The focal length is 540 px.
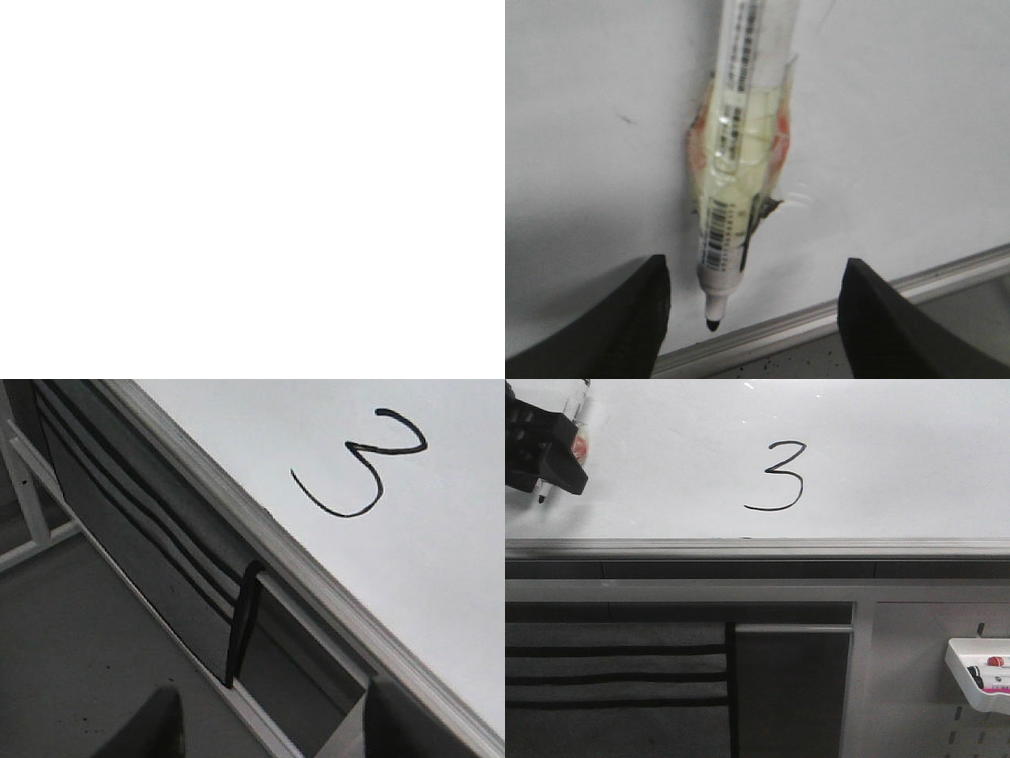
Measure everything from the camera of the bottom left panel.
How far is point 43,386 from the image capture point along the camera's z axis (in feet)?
2.096

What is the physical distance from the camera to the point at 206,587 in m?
0.561

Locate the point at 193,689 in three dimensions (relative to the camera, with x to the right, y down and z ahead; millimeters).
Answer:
(-124, 256, 1156)

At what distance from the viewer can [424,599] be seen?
1.011ft

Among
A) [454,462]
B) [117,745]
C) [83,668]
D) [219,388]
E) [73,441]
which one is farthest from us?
[83,668]

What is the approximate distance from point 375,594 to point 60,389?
1.477 ft

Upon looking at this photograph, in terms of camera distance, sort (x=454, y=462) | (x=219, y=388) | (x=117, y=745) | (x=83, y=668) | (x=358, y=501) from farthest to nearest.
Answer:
(x=83, y=668)
(x=219, y=388)
(x=358, y=501)
(x=454, y=462)
(x=117, y=745)

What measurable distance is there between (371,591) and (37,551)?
1.086 metres

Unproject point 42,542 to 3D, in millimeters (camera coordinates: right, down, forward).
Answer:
(-469, -59, 1243)

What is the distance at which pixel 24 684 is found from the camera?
44.67 inches

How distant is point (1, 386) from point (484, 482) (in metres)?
0.786

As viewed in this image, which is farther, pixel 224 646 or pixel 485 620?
pixel 224 646

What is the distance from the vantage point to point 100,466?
618 mm

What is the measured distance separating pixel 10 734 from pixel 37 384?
719 mm

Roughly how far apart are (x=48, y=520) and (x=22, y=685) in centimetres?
35.4

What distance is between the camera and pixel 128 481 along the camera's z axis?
583 mm

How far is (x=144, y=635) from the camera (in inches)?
47.80

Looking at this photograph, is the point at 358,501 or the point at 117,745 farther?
the point at 358,501

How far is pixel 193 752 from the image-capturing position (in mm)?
1082

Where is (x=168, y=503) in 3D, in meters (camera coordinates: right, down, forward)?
(-0.082, -0.064, 0.537)

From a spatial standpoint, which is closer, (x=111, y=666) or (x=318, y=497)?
(x=318, y=497)

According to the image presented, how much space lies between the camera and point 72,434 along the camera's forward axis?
0.638 metres

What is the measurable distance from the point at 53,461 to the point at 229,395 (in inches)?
18.59
